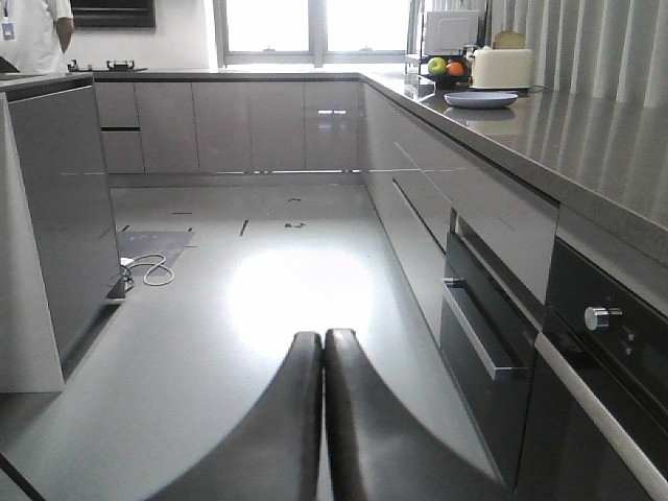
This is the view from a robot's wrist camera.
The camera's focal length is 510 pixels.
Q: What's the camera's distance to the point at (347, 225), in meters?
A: roughly 3.07 meters
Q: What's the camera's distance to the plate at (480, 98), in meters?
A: roughly 1.61 meters
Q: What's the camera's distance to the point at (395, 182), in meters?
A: roughly 2.44 meters
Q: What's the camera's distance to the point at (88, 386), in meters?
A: roughly 1.62 meters
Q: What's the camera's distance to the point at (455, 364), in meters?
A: roughly 1.48 meters
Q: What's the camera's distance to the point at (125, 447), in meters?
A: roughly 1.37 meters
